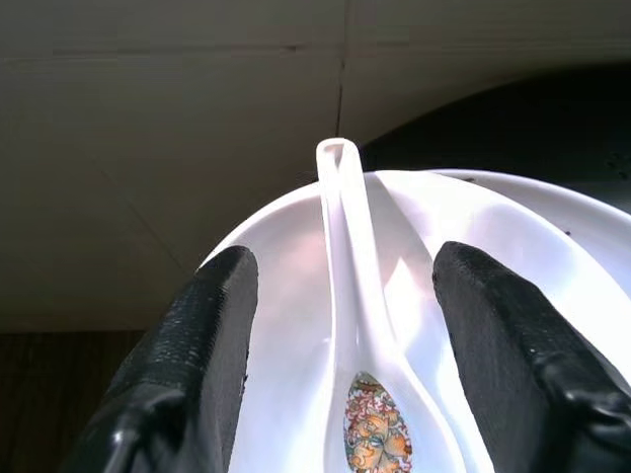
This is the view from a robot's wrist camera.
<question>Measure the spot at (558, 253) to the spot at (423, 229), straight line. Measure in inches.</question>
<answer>1.7 inches</answer>
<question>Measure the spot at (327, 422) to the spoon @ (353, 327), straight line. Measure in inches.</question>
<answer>1.3 inches</answer>
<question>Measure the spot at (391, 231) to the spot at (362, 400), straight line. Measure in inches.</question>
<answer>2.4 inches</answer>
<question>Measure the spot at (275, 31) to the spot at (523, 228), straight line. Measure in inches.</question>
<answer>6.4 inches</answer>
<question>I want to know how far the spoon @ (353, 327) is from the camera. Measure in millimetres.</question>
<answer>140 millimetres</answer>
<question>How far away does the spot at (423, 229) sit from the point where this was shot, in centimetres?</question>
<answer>15.2 centimetres</answer>
